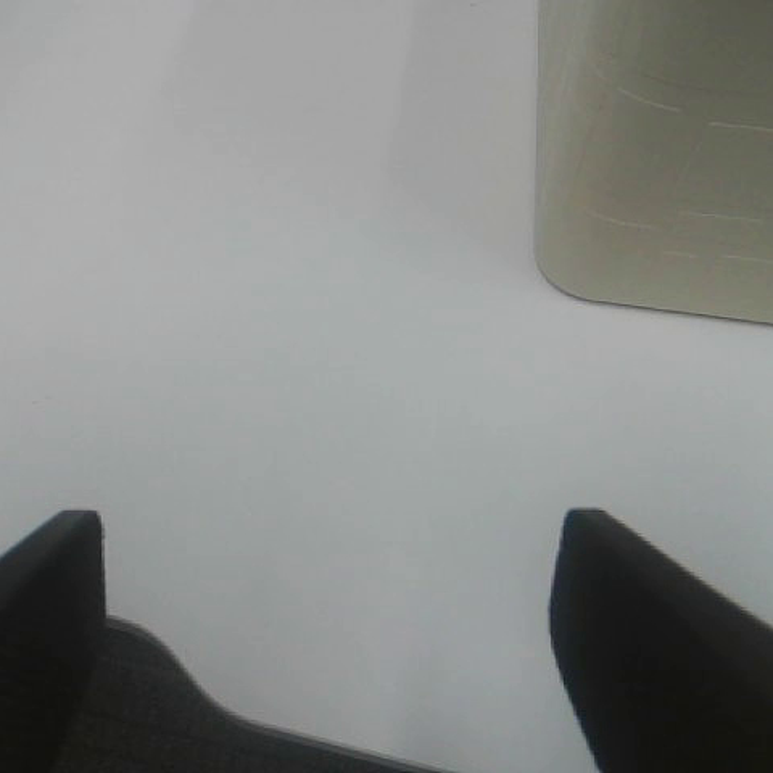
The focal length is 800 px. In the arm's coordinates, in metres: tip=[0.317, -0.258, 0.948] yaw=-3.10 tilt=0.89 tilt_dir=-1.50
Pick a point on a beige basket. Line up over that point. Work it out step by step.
Beige basket: at (691, 153)
Going straight down, the gripper lands at: (337, 728)
Error right in the picture ≈ 0.146 m
Error up in the picture ≈ 0.201 m
Picture right, in the arm's axes = (cos(yaw), sin(yaw)) = (cos(-3.10), sin(-3.10)) = (-0.999, -0.042)
Picture up, in the arm's axes = (-sin(yaw), cos(yaw)) = (0.042, -0.999)
Move = error right · picture right + error up · picture up = 0.146 · (-0.999, -0.042) + 0.201 · (0.042, -0.999) = (-0.137, -0.207) m
Target = tip + move = (0.317, -0.258) + (-0.137, -0.207) = (0.180, -0.465) m
Distance to move = √((-0.137)² + (-0.207)²) = 0.248 m
Lined up already (within 0.02 m)? 0.248 ≥ 0.02, so no
